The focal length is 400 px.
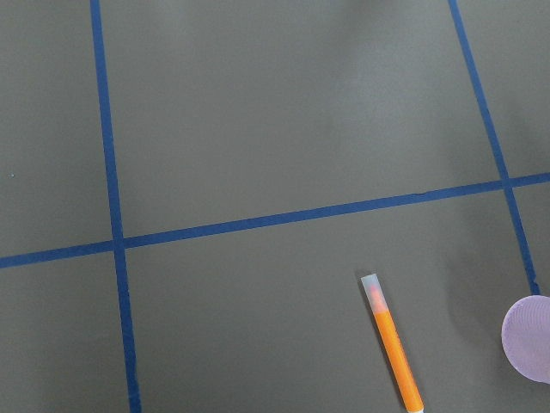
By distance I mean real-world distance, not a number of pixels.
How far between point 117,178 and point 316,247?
0.209m

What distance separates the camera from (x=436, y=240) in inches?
16.04

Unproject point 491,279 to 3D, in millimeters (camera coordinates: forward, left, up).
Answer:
(404, -219, -72)

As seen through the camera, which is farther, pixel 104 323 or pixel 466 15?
pixel 466 15

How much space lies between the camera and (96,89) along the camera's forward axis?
16.11 inches

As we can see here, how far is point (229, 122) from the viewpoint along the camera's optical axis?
1.356 feet

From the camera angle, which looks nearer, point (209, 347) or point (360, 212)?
point (209, 347)

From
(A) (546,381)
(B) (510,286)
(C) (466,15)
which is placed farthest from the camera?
(C) (466,15)

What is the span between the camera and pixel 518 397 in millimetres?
386

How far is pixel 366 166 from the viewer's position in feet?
1.365

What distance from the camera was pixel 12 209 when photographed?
382 mm

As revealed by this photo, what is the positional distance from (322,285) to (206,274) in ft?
0.372

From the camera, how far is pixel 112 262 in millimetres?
380

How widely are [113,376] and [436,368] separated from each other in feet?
0.997

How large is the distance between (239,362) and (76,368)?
0.147m

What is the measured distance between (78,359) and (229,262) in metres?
0.161

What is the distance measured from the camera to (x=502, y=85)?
0.444m

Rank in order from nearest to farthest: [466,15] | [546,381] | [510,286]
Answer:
1. [546,381]
2. [510,286]
3. [466,15]

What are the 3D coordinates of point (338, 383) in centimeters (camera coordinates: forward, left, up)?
(37.6, -5.9, -16.5)

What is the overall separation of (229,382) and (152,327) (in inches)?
3.45

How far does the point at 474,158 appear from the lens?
42.7 cm

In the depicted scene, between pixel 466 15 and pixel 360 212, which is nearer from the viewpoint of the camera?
pixel 360 212

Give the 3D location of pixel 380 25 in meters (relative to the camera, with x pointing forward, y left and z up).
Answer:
(0.447, -0.118, 0.205)
